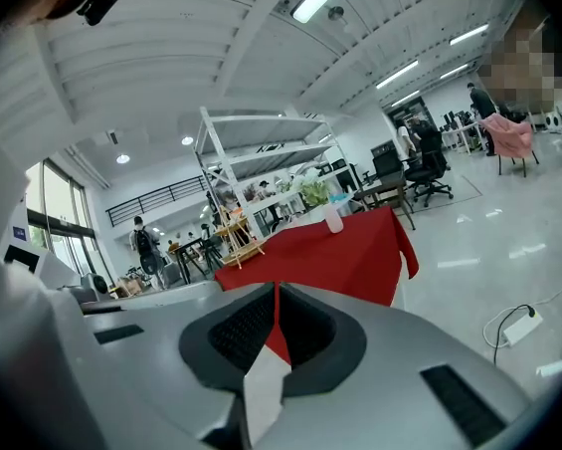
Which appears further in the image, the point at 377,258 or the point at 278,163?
the point at 278,163

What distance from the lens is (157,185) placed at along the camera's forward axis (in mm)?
4820

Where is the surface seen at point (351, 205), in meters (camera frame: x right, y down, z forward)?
(1.423, -0.374, 2.849)

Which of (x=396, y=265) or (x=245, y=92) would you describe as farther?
(x=245, y=92)

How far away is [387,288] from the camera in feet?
1.381

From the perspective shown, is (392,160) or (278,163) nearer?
(278,163)

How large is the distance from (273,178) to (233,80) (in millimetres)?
3519

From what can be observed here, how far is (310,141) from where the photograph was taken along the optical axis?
106.62 inches

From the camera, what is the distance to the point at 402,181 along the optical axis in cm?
139.0

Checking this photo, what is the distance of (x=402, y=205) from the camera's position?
1.490 m

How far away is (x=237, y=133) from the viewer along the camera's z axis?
1.415 m

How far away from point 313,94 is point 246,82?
5.118ft

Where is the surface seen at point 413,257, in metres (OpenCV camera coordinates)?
(0.576, 0.153, 0.535)

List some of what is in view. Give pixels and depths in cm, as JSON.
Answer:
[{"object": "vase", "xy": [334, 221], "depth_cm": 57.9}]

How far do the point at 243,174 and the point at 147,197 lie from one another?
568.4cm

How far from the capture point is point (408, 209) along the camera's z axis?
6.380ft

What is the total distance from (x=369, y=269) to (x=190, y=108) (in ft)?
8.579

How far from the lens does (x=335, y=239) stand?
54.8 centimetres
